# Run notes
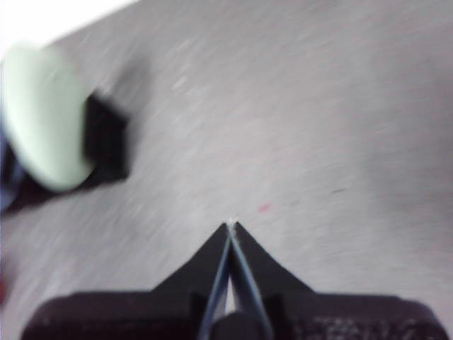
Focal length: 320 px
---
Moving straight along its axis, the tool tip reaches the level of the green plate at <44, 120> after 237 mm.
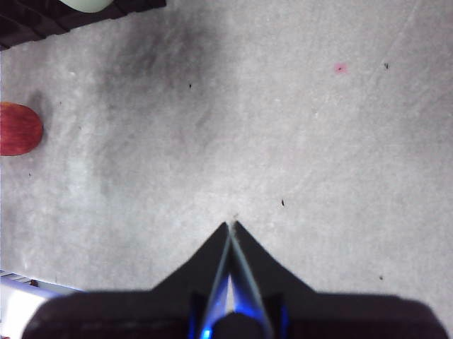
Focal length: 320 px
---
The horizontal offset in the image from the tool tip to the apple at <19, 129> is 280 mm to the left.
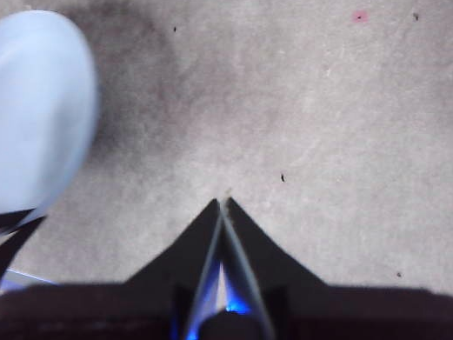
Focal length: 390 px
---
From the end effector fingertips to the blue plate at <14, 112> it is 287 mm.
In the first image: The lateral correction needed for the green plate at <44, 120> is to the left.
